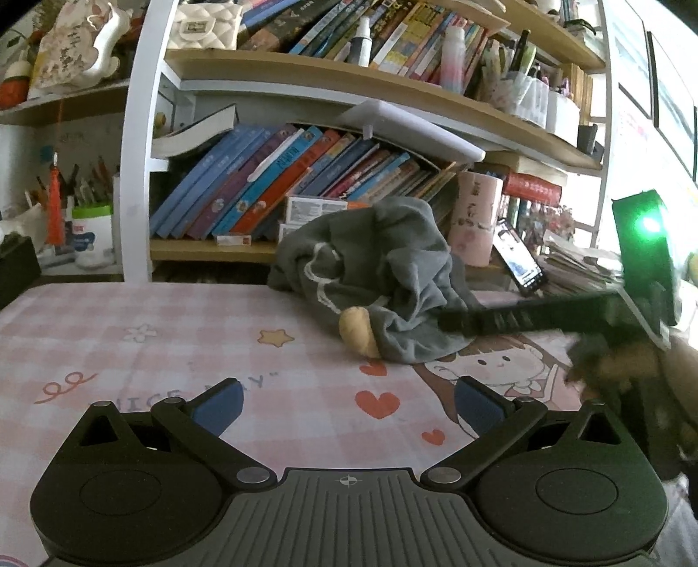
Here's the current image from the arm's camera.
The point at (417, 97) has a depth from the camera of 17.8 inches.
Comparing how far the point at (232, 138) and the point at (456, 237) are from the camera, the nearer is the point at (232, 138).
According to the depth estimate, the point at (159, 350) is 10.0 inches from the camera.
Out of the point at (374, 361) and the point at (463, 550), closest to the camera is the point at (463, 550).
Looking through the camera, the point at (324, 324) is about 13.8 inches away.
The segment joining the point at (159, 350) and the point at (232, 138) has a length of 13.7 inches.
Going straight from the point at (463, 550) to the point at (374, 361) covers 10.1 inches.
